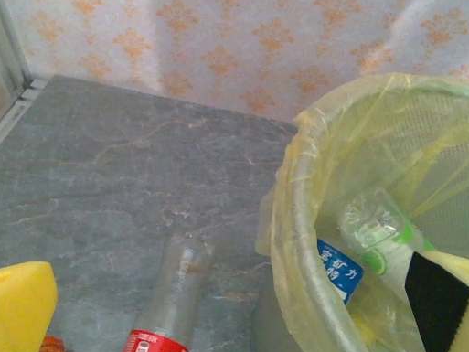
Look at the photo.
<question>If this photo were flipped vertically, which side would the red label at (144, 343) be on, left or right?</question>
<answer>left</answer>
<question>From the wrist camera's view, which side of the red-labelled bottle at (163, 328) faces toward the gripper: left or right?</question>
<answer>right</answer>
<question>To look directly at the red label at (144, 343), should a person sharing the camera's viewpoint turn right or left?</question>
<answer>left</answer>
